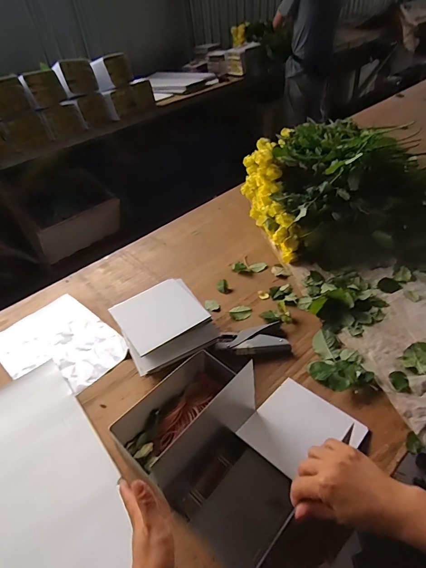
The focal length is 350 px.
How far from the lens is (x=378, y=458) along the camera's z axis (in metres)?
0.558

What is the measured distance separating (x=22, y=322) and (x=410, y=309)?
37.29 inches

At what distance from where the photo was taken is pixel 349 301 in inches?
30.34

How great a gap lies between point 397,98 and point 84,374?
225.0 centimetres

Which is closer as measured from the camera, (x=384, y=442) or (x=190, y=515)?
(x=190, y=515)

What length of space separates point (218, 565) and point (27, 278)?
1.984 metres

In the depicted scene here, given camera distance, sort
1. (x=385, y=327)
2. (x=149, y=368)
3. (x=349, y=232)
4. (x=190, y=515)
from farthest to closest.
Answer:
(x=349, y=232)
(x=385, y=327)
(x=149, y=368)
(x=190, y=515)

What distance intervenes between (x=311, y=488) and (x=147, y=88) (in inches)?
89.54

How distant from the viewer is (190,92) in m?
2.362

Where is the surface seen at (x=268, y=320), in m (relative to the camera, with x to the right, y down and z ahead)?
(0.125, 0.084, 0.791)

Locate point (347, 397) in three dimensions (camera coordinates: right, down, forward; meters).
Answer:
(0.241, 0.202, 0.624)

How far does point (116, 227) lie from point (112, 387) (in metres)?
1.884

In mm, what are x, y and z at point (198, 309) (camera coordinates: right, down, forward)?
(-31, 53, 722)

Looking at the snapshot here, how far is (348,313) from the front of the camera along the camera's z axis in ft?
2.545

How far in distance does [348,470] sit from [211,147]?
2.372 meters

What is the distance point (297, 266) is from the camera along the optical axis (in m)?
0.930

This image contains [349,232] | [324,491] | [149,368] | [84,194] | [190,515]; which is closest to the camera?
[324,491]

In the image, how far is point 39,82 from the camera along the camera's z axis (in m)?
1.675

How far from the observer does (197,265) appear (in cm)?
99.7

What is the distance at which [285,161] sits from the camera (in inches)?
39.71

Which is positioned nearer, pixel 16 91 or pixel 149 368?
pixel 149 368

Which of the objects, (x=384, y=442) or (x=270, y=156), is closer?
(x=384, y=442)

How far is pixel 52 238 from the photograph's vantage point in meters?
2.129
